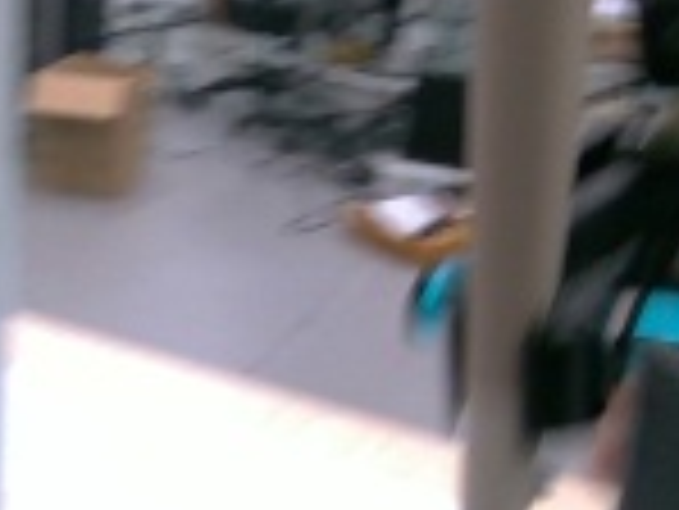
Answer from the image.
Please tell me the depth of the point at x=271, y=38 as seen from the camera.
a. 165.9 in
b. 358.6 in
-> a
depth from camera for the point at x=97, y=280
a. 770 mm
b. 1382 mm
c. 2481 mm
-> c
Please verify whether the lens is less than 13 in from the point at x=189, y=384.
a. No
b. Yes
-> a
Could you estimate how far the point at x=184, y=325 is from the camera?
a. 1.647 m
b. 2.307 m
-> b
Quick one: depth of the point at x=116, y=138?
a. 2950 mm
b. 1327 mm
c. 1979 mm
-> a
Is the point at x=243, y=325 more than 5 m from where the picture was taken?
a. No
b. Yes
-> a
